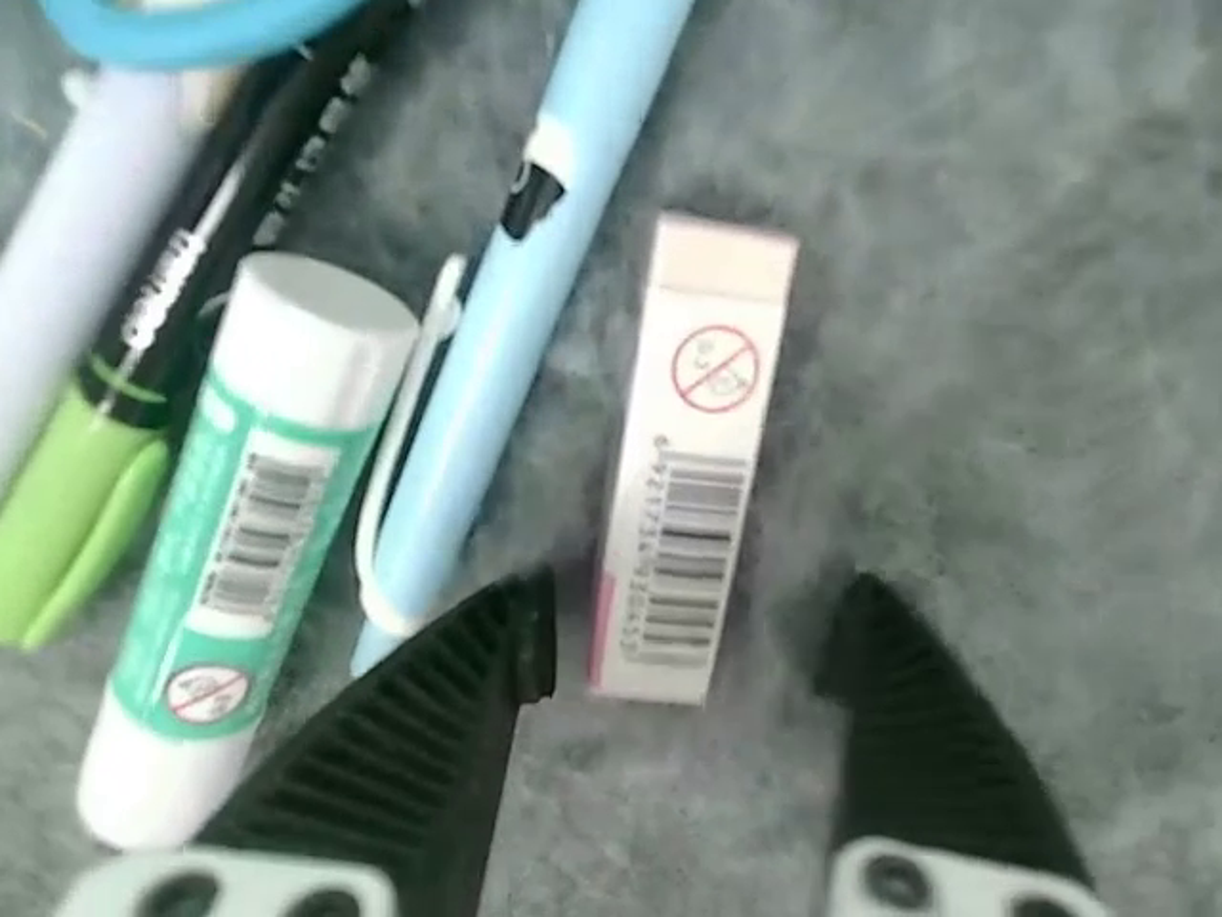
> The small boxed eraser located at (688, 505) — depth? Answer in a sentence.
The z-distance from the camera to the small boxed eraser located at (688, 505) is 108 millimeters.
> The blue pen located at (545, 268) — depth? Answer in a sentence.
The z-distance from the camera to the blue pen located at (545, 268) is 96 millimeters.
> Width across the small boxed eraser located at (688, 505), please. Answer in a sentence.
The estimated width of the small boxed eraser located at (688, 505) is 17 millimeters.
> Compute the real length of the small boxed eraser located at (688, 505). Answer in a sentence.
Based on the photo, the length of the small boxed eraser located at (688, 505) is estimated at 64 millimeters.
